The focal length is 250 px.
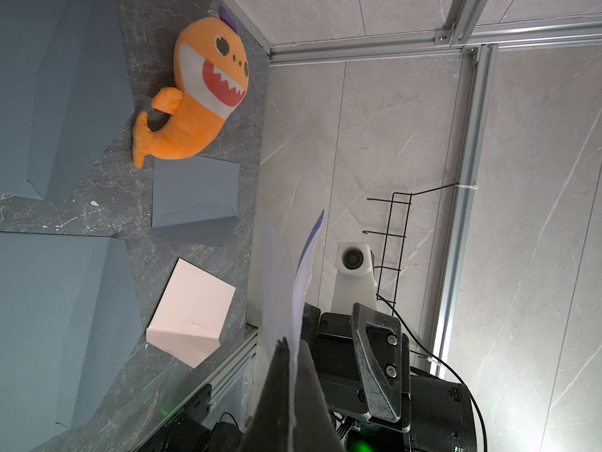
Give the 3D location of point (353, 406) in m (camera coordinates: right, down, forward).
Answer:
(0.037, 0.121, 0.188)

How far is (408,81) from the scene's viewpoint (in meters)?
0.590

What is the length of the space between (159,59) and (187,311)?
388mm

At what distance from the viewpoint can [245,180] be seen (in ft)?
1.941

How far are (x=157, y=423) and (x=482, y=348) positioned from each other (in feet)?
2.191

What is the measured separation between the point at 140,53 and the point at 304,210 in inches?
18.87

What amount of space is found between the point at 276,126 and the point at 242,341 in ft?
1.868

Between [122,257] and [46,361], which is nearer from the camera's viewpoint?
[46,361]

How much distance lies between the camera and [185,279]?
1.476 ft

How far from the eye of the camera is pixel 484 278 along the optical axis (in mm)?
571

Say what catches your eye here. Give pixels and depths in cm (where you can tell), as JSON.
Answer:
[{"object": "paper", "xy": [282, 281]}, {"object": "orange shark plush", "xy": [200, 94], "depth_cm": 34.1}]

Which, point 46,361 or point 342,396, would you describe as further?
point 46,361

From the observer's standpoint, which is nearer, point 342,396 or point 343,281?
point 342,396

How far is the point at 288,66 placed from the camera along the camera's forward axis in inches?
26.96

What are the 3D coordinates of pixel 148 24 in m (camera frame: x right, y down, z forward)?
(-0.202, -0.249, 0.314)

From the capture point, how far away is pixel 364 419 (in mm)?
190

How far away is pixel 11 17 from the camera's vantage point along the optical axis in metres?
0.201

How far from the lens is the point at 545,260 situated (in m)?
0.532
